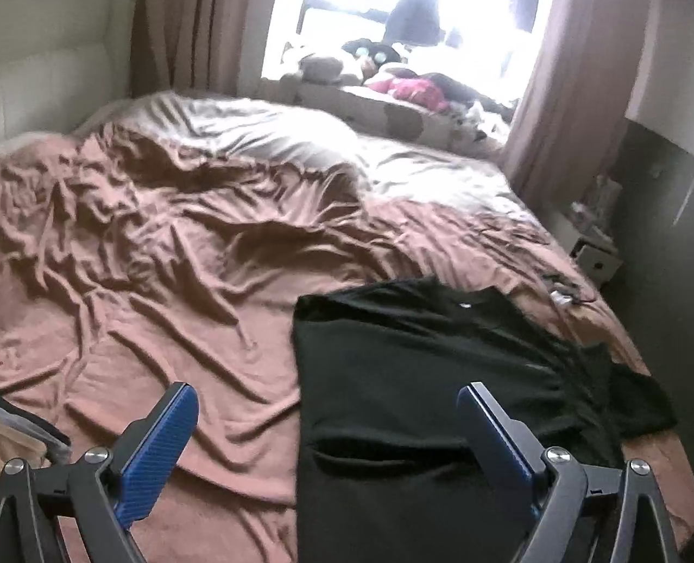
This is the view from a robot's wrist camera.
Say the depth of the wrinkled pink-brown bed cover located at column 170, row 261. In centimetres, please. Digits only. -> 49.7
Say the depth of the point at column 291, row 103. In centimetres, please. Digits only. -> 132.6
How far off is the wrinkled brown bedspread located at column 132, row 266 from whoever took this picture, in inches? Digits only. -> 18.6
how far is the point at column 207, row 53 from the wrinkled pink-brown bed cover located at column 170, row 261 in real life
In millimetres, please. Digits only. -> 1116
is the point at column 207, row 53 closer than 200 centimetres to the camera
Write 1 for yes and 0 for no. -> 1
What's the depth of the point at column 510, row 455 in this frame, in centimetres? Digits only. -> 7.6
